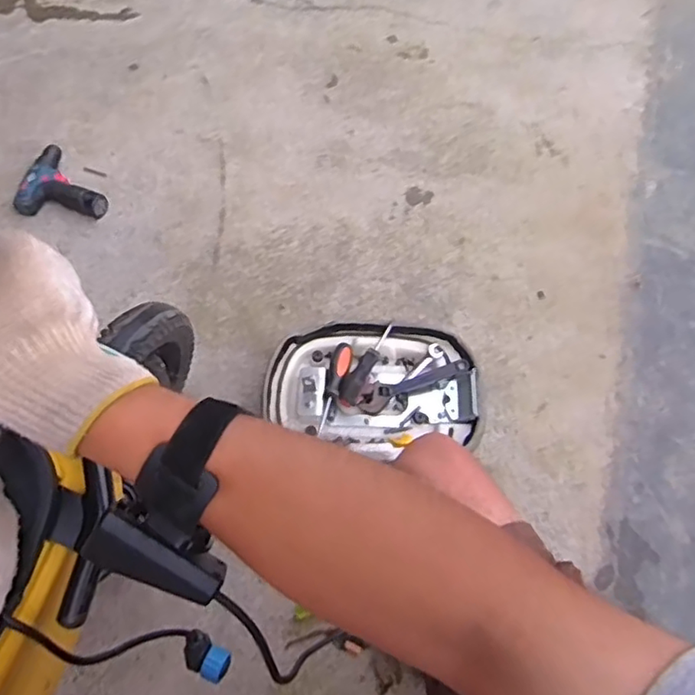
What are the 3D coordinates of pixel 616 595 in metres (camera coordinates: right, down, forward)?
(0.429, 0.395, 0.957)

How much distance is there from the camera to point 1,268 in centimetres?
28.0

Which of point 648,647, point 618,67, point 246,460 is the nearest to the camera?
point 648,647

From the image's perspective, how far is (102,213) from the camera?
4.202ft

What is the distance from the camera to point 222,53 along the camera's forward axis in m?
1.572

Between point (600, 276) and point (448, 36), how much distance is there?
2.655 ft

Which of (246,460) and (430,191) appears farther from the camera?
(430,191)

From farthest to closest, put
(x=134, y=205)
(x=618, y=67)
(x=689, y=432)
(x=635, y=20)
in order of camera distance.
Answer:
(x=635, y=20)
(x=618, y=67)
(x=134, y=205)
(x=689, y=432)

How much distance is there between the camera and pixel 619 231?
134.8 centimetres

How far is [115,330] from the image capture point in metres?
0.729

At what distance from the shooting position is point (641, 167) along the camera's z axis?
1430mm

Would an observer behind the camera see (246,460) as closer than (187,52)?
Yes

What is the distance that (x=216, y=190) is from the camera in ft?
4.406

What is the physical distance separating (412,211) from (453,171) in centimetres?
17.7

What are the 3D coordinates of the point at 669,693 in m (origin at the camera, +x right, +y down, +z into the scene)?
(0.114, 0.122, 0.212)

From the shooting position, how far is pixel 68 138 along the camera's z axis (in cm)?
139.0

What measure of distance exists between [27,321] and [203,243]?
40.45 inches

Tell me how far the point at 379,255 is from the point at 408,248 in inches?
2.50

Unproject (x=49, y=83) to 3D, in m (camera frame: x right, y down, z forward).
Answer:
(-0.724, -0.641, 1.457)

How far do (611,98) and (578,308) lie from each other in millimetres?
608

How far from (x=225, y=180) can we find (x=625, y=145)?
0.956 m

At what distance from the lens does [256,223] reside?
127.5 centimetres

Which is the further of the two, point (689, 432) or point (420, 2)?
point (420, 2)
